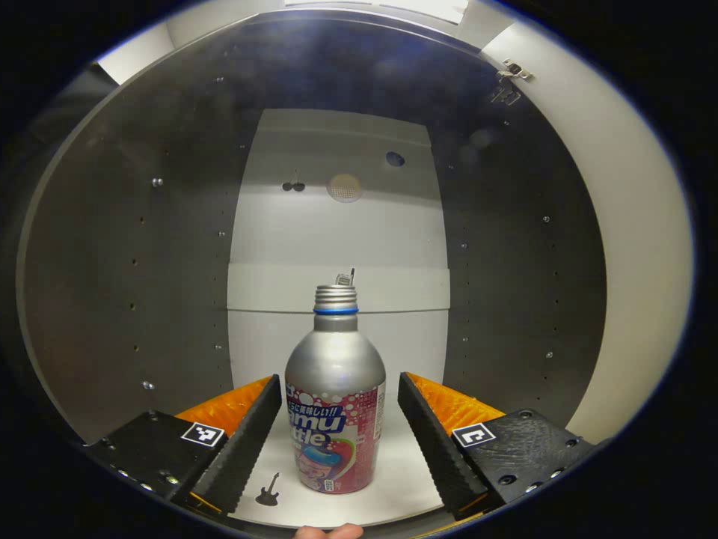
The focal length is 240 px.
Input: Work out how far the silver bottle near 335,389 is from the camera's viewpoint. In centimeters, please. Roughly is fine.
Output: roughly 10 centimeters
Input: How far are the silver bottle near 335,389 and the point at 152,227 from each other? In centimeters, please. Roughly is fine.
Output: roughly 17 centimeters
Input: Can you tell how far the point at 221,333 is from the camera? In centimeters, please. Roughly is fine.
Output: roughly 25 centimeters
